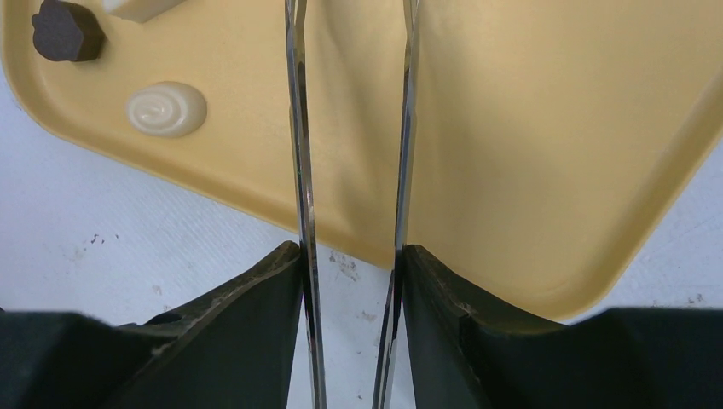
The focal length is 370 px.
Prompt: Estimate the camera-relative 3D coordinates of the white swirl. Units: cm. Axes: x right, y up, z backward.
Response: (-8.9, 4.5, -17.1)

